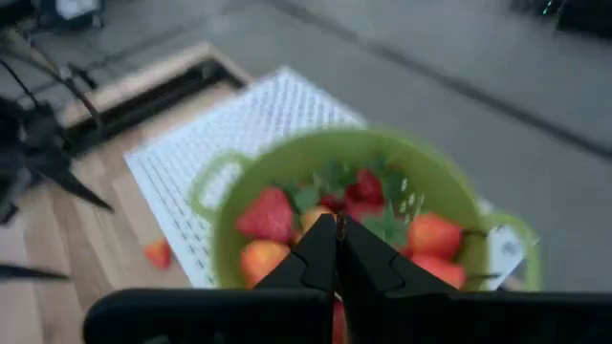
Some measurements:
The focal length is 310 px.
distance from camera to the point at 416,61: 2.04 m
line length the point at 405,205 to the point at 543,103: 1.95 m
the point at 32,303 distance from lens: 0.38 m
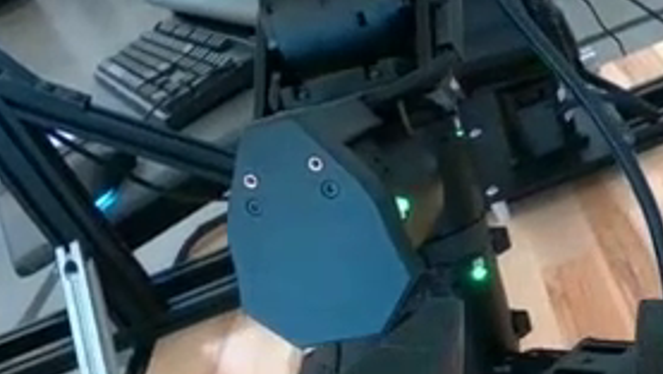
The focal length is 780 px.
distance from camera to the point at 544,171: 0.59 m
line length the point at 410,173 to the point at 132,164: 0.58 m
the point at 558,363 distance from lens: 0.31 m
